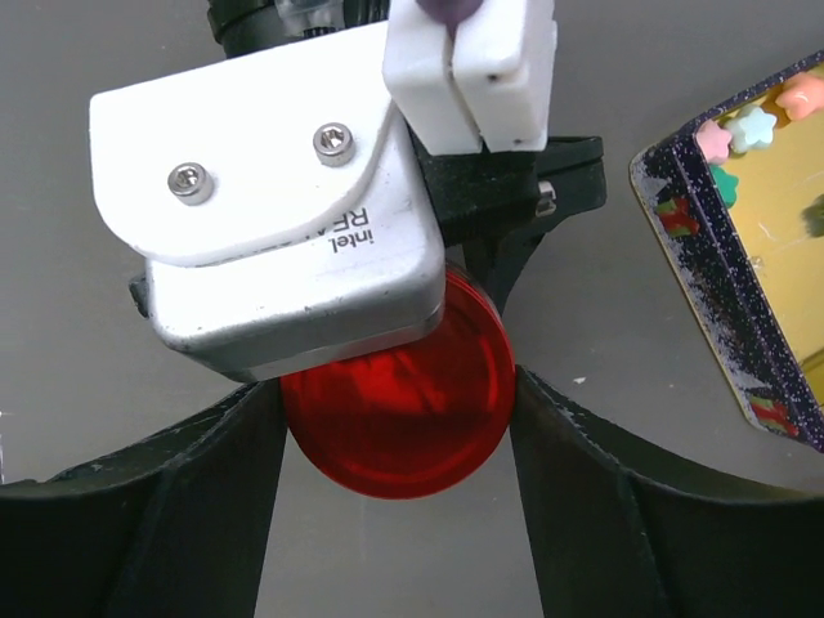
* **the red lid range from camera:** 5.3 inches
